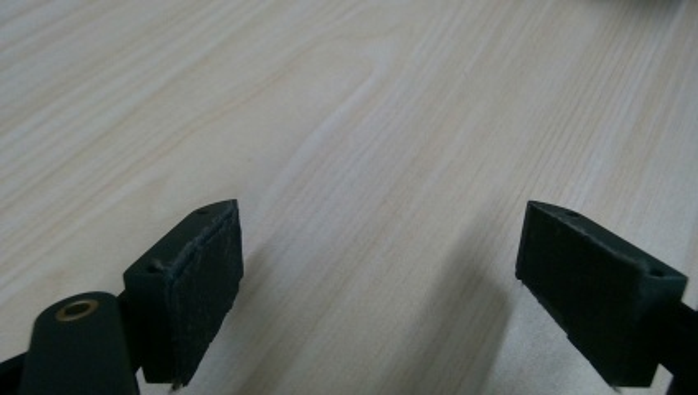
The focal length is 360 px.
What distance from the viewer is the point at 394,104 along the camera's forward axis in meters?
0.136

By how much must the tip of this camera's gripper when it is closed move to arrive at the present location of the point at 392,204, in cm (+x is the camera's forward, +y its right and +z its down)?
(0.5, 0.4, -0.4)

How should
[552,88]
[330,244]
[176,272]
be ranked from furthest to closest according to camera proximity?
[552,88] > [330,244] > [176,272]

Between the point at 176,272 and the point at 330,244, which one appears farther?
the point at 330,244

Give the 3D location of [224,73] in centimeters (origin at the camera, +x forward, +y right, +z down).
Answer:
(14.1, -4.9, -4.9)

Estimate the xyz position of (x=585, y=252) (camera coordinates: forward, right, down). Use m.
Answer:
(0.072, 0.049, 0.011)

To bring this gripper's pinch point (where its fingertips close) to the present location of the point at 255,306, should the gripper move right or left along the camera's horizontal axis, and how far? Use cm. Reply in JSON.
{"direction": "left", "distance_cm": 3.7}

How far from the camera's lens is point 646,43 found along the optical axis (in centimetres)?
15.5

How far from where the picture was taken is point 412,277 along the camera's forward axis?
10.7 cm

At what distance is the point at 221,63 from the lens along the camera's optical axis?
0.143m

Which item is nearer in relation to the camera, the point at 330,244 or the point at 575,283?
the point at 575,283

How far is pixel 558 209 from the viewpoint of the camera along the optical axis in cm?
8.4

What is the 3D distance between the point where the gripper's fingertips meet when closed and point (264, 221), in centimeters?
3.7

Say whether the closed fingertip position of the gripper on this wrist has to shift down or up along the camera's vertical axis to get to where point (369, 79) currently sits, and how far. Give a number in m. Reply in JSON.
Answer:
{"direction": "up", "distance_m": 0.053}

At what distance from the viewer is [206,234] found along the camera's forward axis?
0.074 m

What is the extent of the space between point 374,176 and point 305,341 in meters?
0.056

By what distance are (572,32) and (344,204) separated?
0.133 m

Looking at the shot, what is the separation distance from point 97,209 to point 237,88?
0.211 ft

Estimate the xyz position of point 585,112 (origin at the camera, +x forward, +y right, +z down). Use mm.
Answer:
(137, 92, -33)

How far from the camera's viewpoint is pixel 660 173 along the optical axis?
125 mm

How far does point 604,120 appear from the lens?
0.135 metres

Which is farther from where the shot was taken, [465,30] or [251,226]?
[465,30]

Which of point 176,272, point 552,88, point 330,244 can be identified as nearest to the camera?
point 176,272

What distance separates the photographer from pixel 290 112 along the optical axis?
0.133 meters

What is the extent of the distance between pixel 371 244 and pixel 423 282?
0.064 feet

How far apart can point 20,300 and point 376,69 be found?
139 mm
